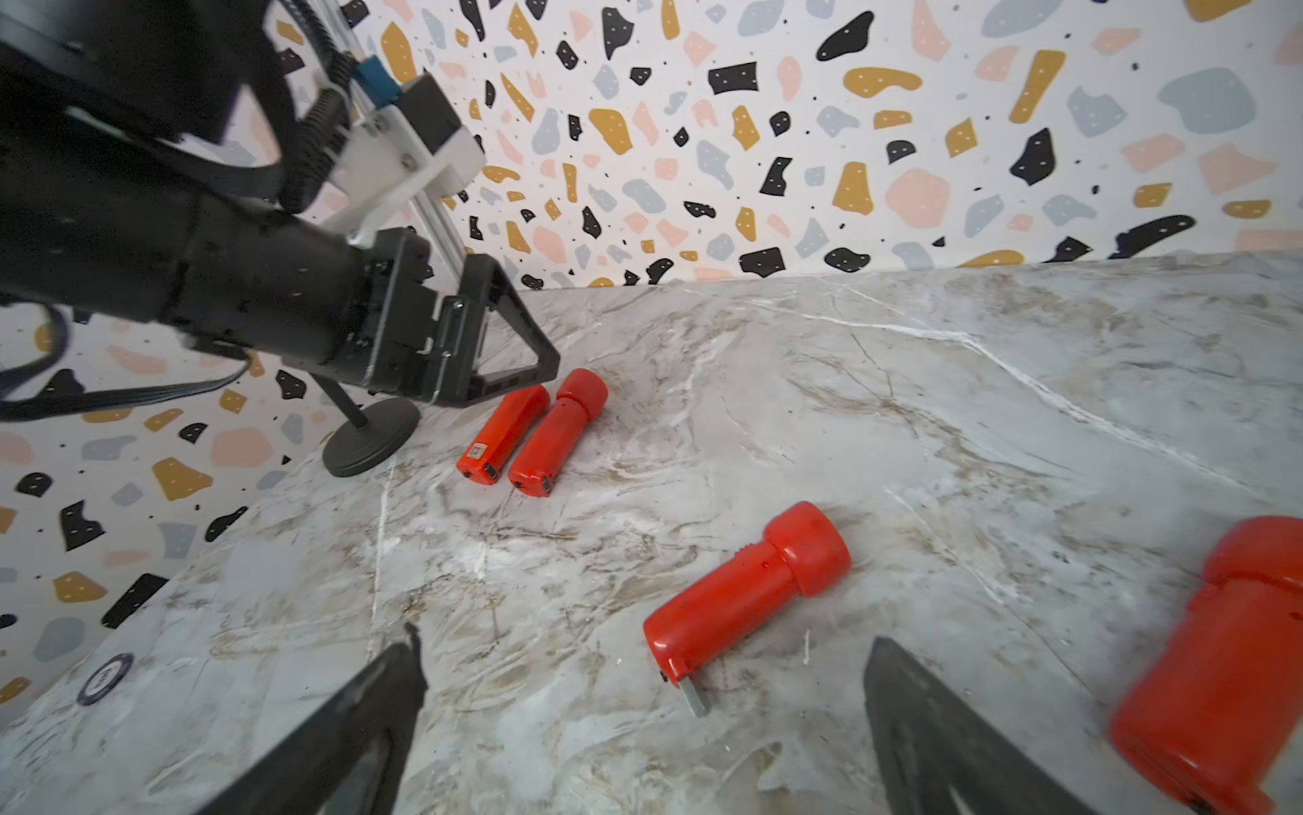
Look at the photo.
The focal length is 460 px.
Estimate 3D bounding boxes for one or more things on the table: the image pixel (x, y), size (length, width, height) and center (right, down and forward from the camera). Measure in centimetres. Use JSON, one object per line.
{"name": "red flashlight", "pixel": [800, 551], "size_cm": [11.6, 3.8, 4.4], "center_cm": [5.6, 10.5, 26.0]}

